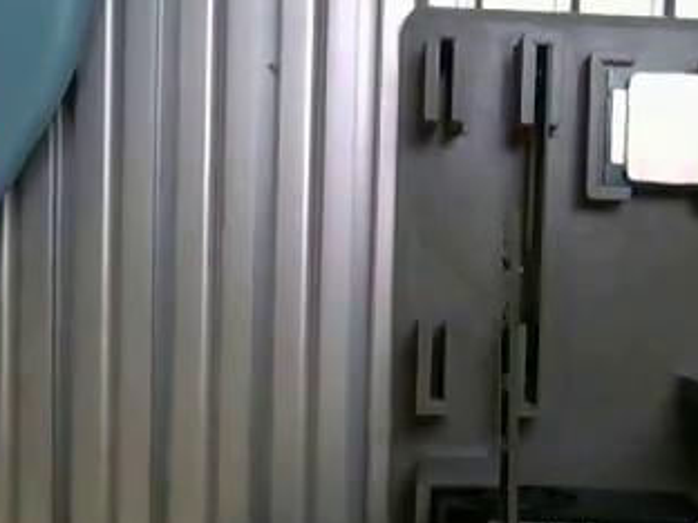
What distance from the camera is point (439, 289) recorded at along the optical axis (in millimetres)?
352

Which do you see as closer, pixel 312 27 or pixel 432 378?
pixel 432 378

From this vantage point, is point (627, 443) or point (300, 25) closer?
point (627, 443)

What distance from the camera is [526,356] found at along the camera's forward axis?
0.338 meters

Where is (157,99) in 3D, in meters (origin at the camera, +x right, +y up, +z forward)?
(-0.076, 0.064, 0.371)

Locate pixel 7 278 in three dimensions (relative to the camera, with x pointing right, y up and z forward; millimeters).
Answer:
(-136, -8, 368)

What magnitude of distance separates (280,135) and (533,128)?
10.1 cm

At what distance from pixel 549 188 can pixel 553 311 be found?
49 millimetres

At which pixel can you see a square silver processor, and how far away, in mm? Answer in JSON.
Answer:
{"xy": [681, 130], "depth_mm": 336}

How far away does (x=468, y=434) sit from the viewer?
348mm

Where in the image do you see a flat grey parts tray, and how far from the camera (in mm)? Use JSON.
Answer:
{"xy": [638, 314], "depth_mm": 347}

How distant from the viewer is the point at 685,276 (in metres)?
0.347

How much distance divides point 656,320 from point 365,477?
0.135 metres

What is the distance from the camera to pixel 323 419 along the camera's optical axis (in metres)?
0.358

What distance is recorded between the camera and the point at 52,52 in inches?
13.11

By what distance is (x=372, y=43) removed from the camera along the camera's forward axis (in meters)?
0.366

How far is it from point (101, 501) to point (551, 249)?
8.22 inches

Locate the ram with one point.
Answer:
(511, 472)

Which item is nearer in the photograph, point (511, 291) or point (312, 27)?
point (511, 291)

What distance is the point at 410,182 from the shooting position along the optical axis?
0.356m
